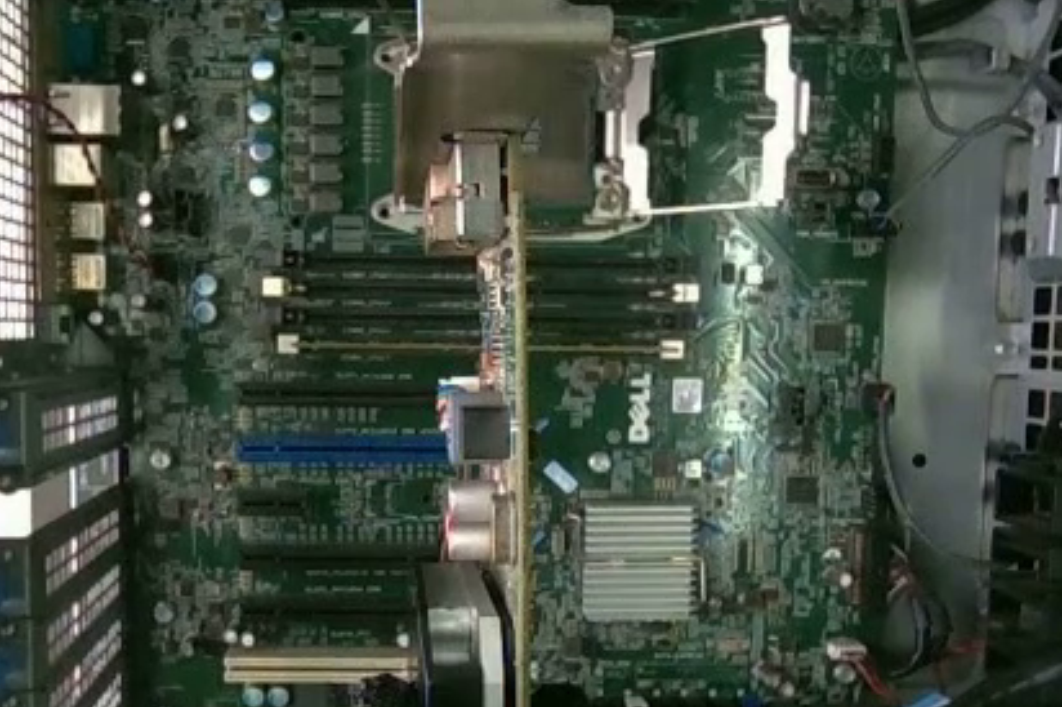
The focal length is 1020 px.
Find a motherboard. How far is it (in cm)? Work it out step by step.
Location: (230, 24)
Edges: (99, 326), (880, 309)
Size in the image = √((880 - 99)² + (326 - 309)²) = 781 px
Actual size ≈ 29.2 cm
Depth = focal length · actual size / size in the image = 1020 · 29.2 / 781 = 38.1 cm
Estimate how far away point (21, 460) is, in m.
0.273
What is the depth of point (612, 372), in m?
0.380
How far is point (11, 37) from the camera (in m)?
0.310
